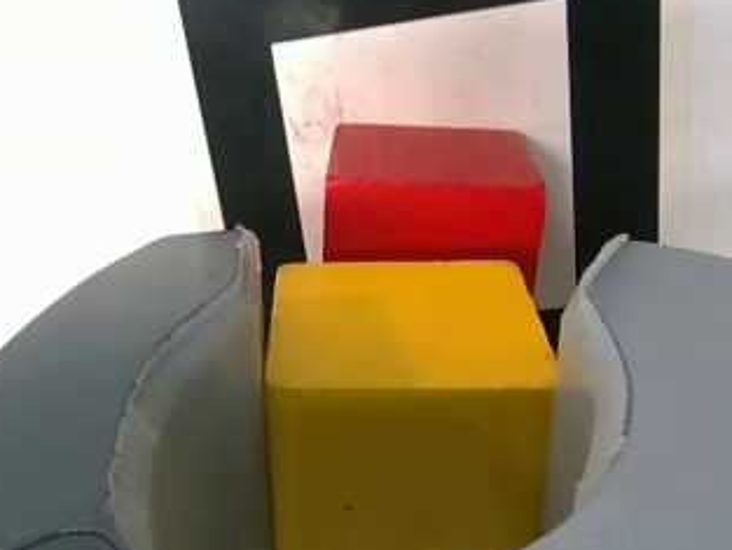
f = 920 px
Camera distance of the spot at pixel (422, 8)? about 19.5 centimeters
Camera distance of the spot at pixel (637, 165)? about 20.8 centimeters
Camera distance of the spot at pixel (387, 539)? about 12.5 centimeters
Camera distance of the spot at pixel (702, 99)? about 20.2 centimeters
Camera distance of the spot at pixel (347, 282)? about 14.6 centimeters
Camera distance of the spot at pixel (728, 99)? about 20.2 centimeters
